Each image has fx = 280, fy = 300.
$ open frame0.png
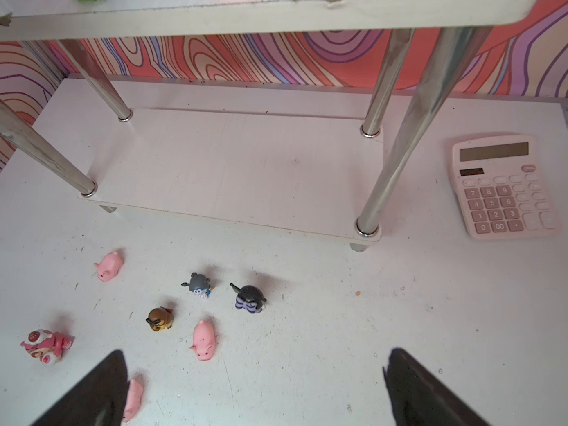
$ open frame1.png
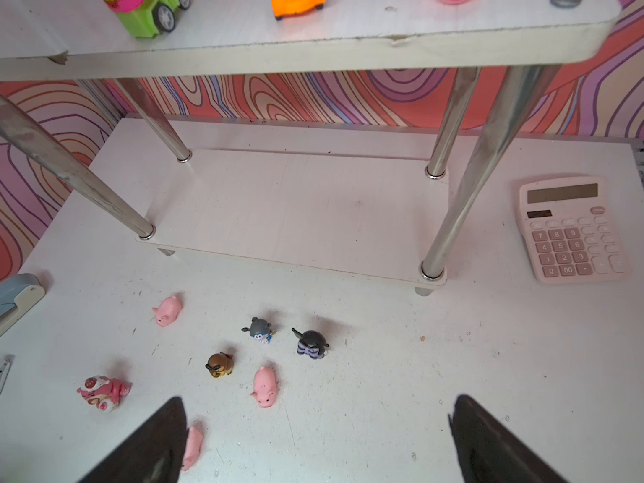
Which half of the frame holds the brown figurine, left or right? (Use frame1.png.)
left

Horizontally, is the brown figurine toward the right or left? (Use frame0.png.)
left

